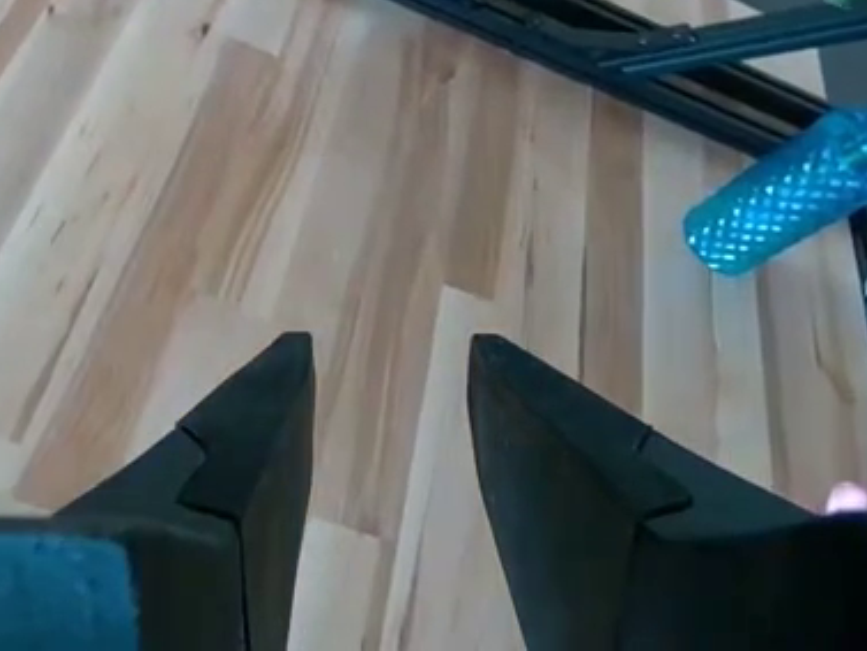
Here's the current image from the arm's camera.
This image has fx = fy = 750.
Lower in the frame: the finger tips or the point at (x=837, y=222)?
The finger tips.
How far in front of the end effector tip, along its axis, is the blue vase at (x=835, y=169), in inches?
12.1 inches.
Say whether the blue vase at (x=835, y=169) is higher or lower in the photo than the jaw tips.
Higher.
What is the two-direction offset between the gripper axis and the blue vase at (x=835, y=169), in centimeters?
Right by 27.1 centimeters, down by 4.6 centimeters.
